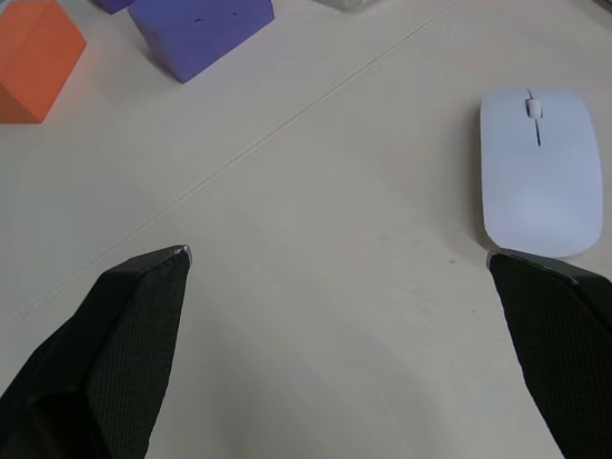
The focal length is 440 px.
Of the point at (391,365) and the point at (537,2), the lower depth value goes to the point at (391,365).
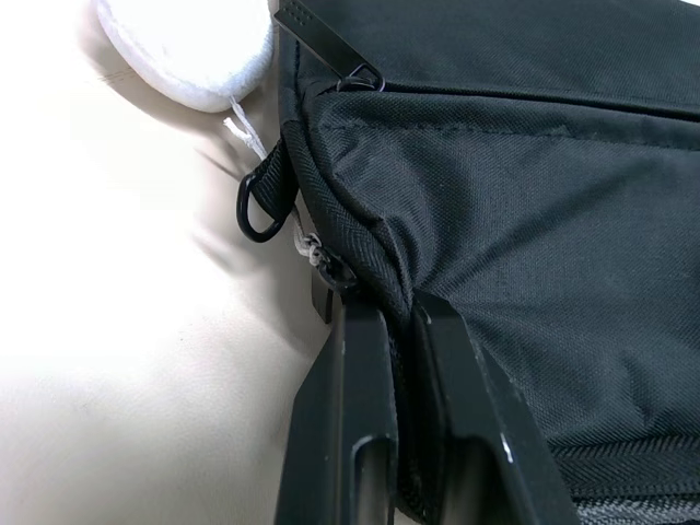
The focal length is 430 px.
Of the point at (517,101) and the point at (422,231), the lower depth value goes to the point at (422,231).
